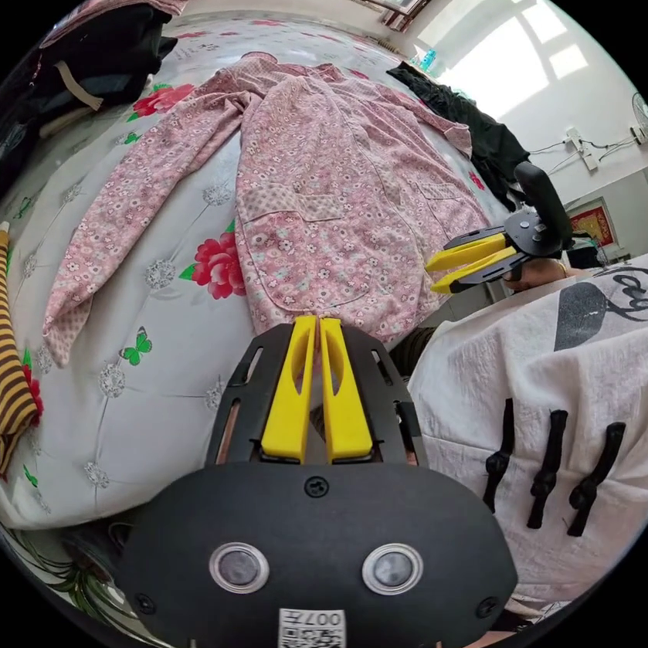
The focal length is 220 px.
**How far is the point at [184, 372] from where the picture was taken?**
16.8 centimeters.

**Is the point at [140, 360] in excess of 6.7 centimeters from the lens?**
Yes.

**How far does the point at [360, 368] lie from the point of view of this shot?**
8.8 centimeters.

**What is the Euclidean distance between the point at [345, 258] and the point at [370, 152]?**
22.1 centimeters.

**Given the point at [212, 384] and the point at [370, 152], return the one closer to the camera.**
The point at [212, 384].

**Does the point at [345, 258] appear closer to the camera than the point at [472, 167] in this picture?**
Yes.

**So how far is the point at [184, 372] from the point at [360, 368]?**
16.3 centimeters.

